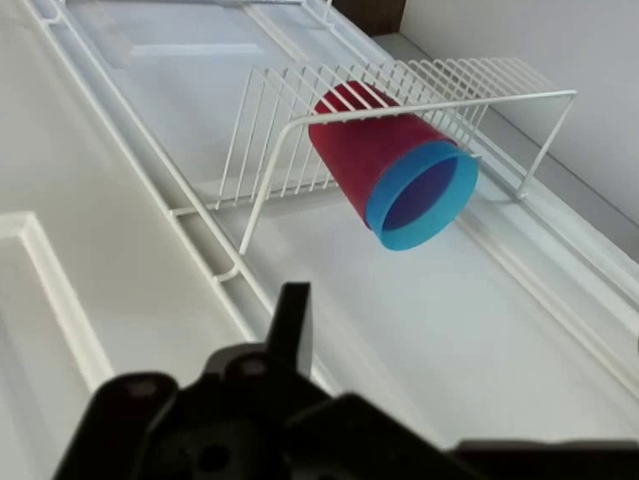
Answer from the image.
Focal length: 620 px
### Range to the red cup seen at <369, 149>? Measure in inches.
About 14.6 inches.

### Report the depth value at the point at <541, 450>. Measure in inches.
About 3.7 inches.

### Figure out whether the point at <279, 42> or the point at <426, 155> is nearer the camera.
The point at <426, 155>.

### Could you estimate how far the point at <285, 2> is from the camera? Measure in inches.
About 28.4 inches.

